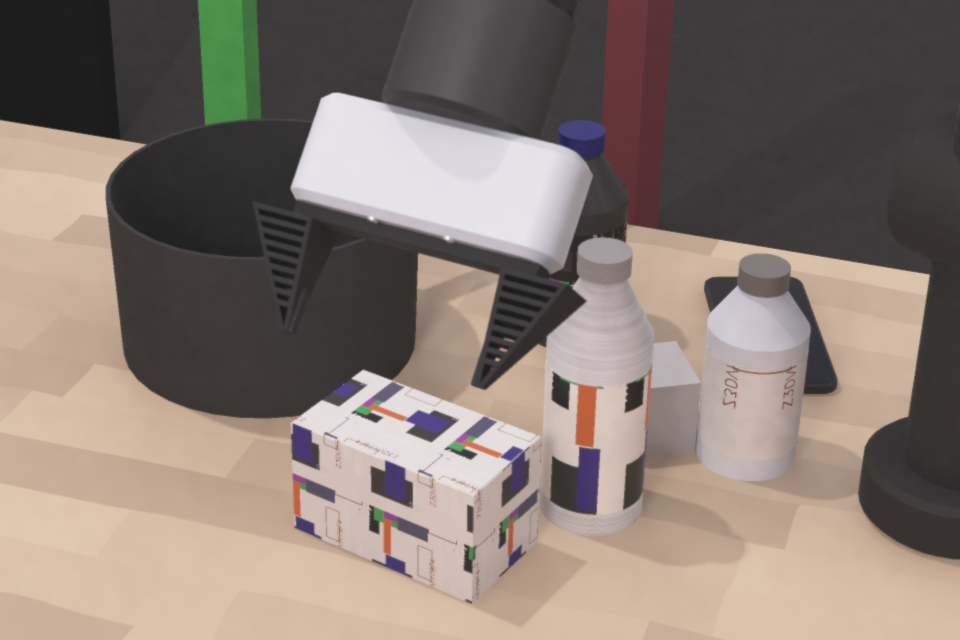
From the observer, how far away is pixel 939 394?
3.625ft

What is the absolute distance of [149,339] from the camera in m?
1.24

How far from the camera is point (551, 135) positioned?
10.516 ft

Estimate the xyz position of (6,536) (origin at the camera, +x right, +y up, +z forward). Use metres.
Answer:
(-0.270, -0.123, 1.131)

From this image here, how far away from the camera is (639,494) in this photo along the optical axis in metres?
1.15

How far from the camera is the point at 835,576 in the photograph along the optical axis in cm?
111.3

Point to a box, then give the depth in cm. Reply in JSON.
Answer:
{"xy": [416, 484], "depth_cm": 106.9}

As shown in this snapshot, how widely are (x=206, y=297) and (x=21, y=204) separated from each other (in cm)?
34.5

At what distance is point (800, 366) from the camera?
1164 mm

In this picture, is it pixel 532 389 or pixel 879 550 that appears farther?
pixel 532 389

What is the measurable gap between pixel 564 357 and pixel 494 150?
0.33 m

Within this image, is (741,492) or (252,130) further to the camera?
(252,130)

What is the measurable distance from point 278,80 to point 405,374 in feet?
7.06

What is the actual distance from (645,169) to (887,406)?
1493mm

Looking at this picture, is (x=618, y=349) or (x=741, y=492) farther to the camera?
(x=741, y=492)

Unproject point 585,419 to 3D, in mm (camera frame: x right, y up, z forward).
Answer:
(59, -55, 1102)

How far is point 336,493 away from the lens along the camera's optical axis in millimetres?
1109

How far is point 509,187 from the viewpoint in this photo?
773mm
